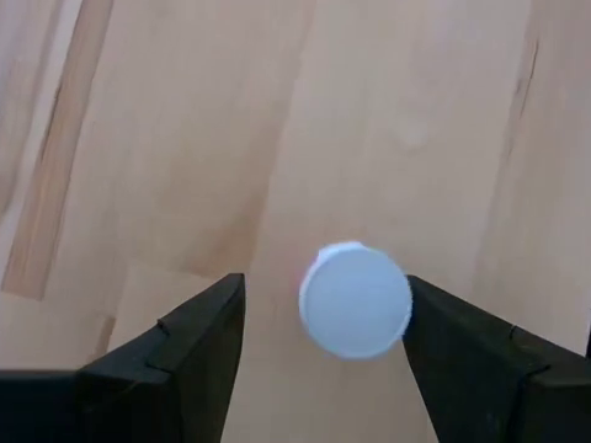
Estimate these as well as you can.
Prompt: Along the optical axis, what's the offset from the white cap at <355, 302> to the spot at <532, 256>?
(a) 133 mm
(b) 74 mm
Response: b

Prompt: How far back from the lens is the spot at <9, 238>?
(a) 247 mm
(b) 149 mm
Response: b

Prompt: Does the spot at <217, 67> appear closer to the camera than the spot at <205, 313> in this picture?
(a) No
(b) Yes
Response: a

Prompt: Which sits closer to the camera, the spot at <457, 355> or the spot at <498, 214>, in this frame?
(a) the spot at <498, 214>
(b) the spot at <457, 355>
Response: b

